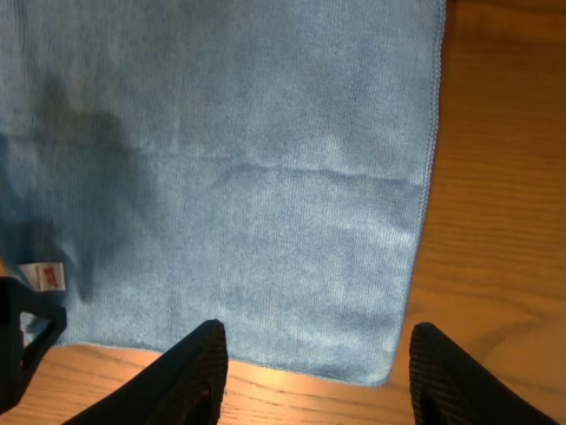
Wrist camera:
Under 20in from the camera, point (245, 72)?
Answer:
Yep.
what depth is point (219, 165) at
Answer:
Roughly 10.4in.
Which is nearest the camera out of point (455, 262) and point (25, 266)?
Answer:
Point (455, 262).
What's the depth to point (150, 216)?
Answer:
Roughly 10.9in.
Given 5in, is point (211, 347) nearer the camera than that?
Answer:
Yep.
